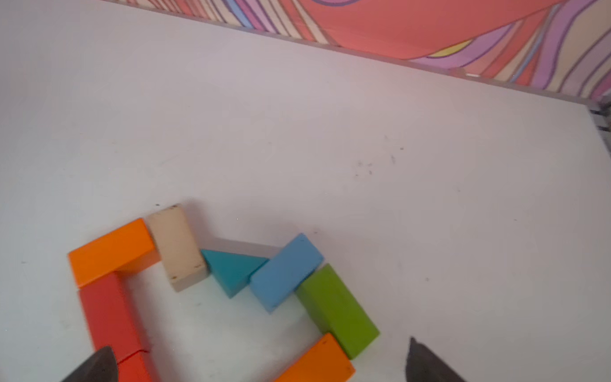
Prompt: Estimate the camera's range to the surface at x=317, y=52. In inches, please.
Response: 17.1 in, roughly.

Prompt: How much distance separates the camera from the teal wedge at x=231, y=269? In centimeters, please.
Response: 22.7 cm or so.

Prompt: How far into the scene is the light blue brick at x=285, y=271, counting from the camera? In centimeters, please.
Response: The light blue brick at x=285, y=271 sits about 23.8 cm away.

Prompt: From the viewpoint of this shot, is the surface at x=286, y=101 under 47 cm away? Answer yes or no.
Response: Yes.

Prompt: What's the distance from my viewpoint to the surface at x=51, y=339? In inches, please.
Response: 7.8 in, roughly.

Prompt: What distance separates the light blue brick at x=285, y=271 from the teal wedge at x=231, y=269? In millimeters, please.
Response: I get 43 mm.

